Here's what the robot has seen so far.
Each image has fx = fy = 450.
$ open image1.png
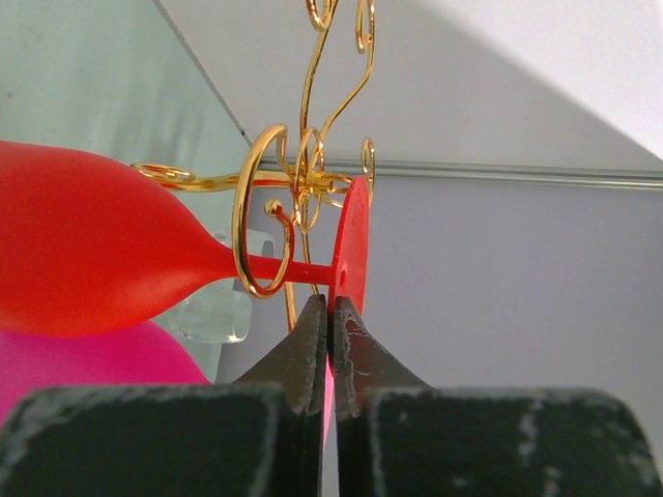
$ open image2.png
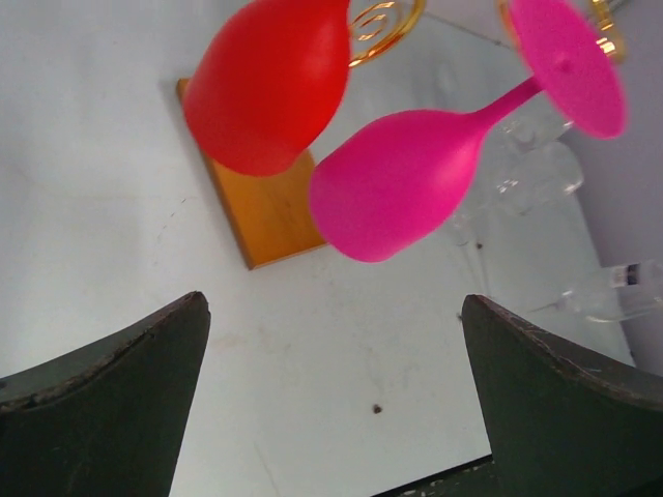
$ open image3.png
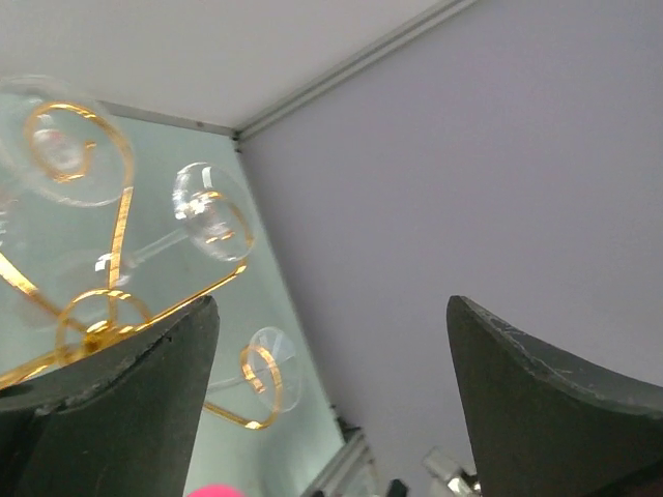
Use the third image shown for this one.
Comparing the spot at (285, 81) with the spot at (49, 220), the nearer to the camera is the spot at (49, 220).
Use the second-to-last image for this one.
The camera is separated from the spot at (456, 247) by 61.7 centimetres.
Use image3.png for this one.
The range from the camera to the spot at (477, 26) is 80.6 centimetres.
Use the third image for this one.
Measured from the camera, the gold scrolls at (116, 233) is 63.2 centimetres away.
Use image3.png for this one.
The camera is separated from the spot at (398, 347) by 94.4 centimetres.
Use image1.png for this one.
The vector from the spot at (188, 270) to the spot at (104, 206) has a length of 2.8 centimetres.
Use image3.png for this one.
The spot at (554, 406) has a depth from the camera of 7.6 centimetres.
